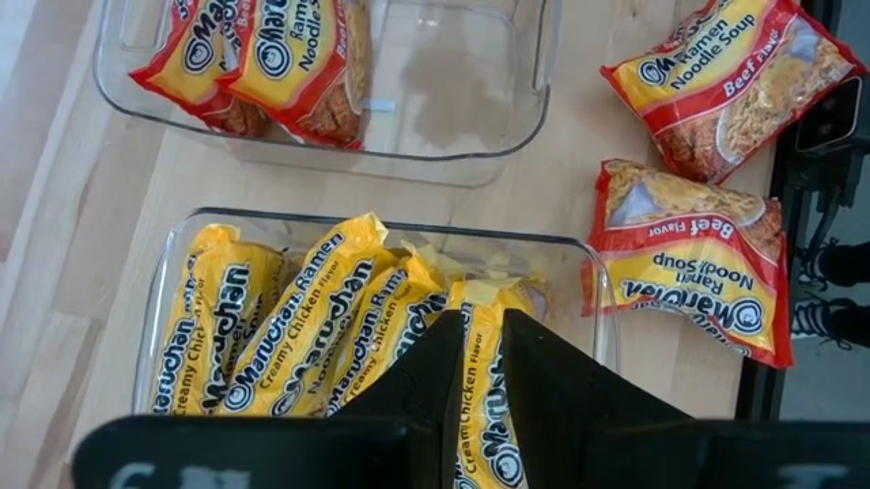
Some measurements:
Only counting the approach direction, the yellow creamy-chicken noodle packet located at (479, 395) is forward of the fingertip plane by 0.087 metres.
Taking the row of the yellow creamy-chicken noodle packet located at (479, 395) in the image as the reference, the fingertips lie above it.
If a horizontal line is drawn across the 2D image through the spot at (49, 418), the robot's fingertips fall above it.
